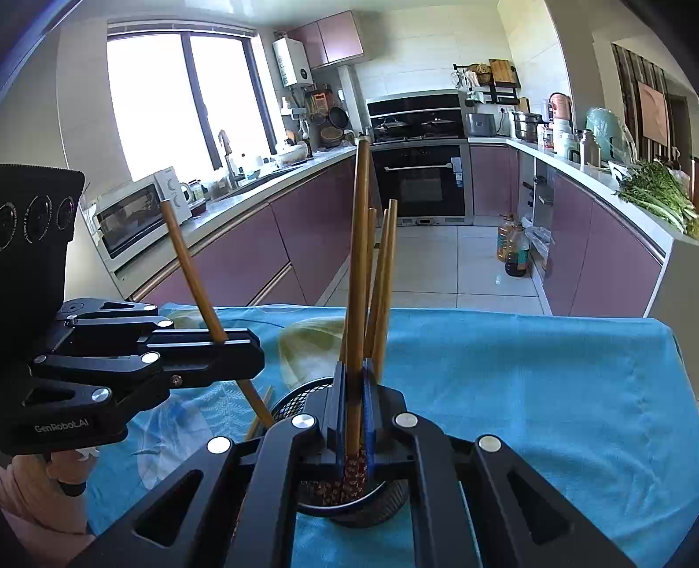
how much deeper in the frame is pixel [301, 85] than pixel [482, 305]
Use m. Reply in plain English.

Pixel [301, 85] is farther by 0.66 meters.

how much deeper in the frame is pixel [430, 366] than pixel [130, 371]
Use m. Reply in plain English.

Pixel [430, 366] is farther by 0.19 meters.

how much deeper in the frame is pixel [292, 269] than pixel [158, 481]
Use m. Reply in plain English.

Pixel [292, 269] is farther by 1.12 meters.

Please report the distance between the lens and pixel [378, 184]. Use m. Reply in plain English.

Estimated at 2.27 meters.

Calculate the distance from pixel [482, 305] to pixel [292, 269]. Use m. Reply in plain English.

My estimate is 1.02 meters.

